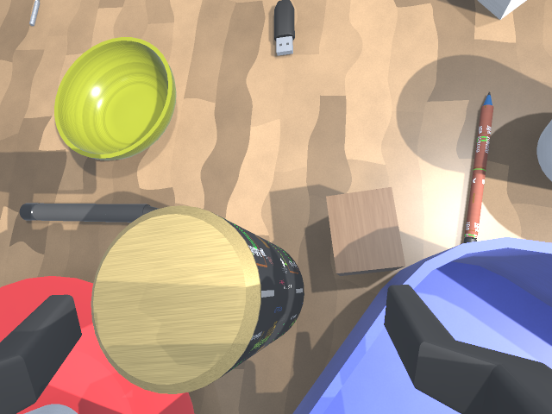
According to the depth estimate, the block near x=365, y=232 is 7.4 in from the camera.
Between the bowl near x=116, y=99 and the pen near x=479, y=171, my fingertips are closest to the pen.
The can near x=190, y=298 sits 5.0 in from the camera.
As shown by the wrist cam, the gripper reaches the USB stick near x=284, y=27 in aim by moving up.
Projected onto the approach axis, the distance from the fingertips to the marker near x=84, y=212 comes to 6.5 in.
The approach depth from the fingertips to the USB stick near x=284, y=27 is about 8.2 in.
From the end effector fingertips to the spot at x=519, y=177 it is 8.1 in.
